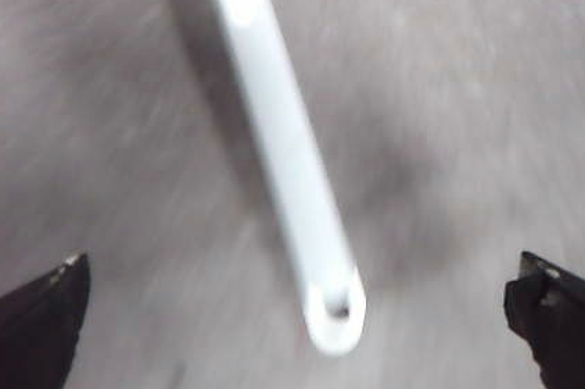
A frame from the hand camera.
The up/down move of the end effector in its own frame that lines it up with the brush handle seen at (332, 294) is 2 inches down.
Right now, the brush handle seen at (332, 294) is 4 inches from the gripper tips.
